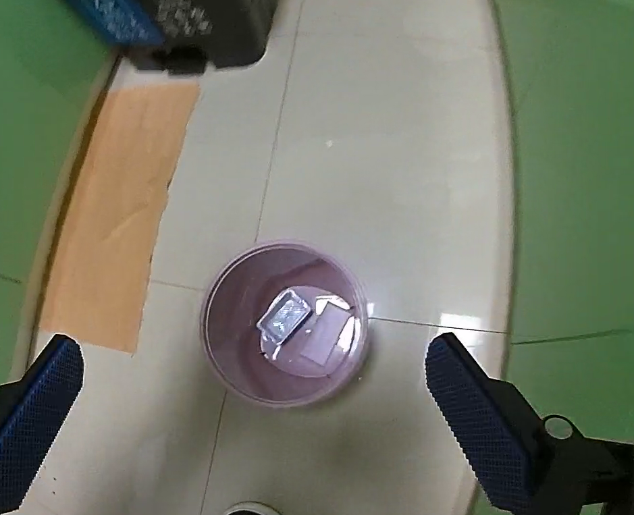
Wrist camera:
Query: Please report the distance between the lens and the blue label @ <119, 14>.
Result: 26.1 inches, roughly.
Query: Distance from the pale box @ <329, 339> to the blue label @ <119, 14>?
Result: 29.1 inches
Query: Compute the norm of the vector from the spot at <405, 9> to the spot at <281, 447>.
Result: They're about 37.6 inches apart.
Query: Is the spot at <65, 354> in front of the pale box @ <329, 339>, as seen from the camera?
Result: Yep.
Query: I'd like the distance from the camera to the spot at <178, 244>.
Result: It's about 30.4 inches away.
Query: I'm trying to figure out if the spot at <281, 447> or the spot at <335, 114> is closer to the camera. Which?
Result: The nearer one is the spot at <281, 447>.
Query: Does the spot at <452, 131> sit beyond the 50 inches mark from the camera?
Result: Nope.
